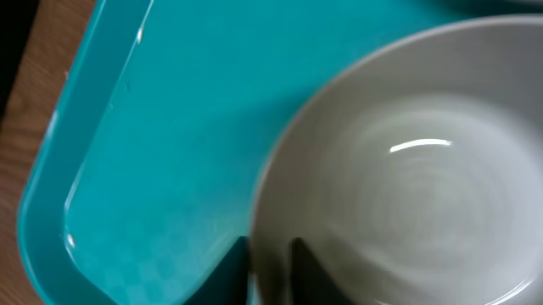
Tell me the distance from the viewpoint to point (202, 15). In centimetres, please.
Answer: 13.5 cm
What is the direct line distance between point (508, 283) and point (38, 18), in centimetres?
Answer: 27.2 cm
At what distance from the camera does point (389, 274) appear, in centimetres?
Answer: 11.0 cm
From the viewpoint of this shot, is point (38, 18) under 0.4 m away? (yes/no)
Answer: yes
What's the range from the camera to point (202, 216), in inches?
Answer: 5.6 in
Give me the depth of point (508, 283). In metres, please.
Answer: 0.104 m
